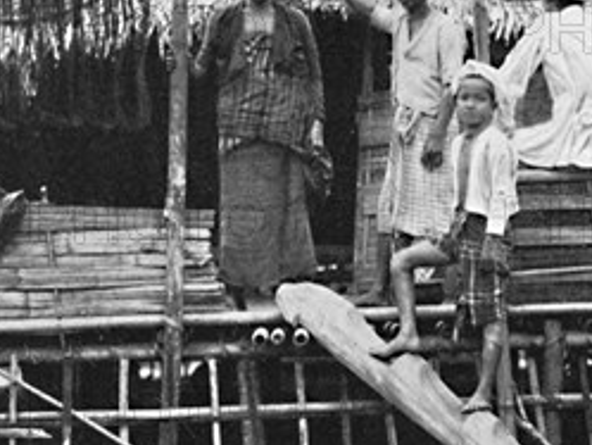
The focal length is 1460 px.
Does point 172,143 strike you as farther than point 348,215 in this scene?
No

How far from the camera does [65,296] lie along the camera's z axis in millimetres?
7593

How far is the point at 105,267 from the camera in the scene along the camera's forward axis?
7.59 m

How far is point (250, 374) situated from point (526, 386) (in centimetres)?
152

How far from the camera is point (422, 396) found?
7.07m

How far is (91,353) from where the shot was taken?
24.8 ft

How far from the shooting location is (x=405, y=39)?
299 inches

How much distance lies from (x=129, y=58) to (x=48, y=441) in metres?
3.59

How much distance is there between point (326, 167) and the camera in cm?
783

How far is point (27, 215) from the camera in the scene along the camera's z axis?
765cm

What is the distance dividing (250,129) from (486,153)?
1.38 meters

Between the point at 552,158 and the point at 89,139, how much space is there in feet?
9.92

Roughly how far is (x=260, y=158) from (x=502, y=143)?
1.41 meters

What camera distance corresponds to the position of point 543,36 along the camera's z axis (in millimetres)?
7567

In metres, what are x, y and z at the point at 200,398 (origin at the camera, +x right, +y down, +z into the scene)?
(-0.58, 1.07, 8.96)

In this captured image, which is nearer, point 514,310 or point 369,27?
point 514,310

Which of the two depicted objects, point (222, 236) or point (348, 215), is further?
point (348, 215)

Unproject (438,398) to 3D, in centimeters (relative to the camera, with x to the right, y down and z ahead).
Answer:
(68, 84, 706)

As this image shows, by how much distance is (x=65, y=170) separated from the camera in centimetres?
924

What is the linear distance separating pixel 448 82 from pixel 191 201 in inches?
98.7

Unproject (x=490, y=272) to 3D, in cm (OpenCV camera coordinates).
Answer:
(94, 24, 706)
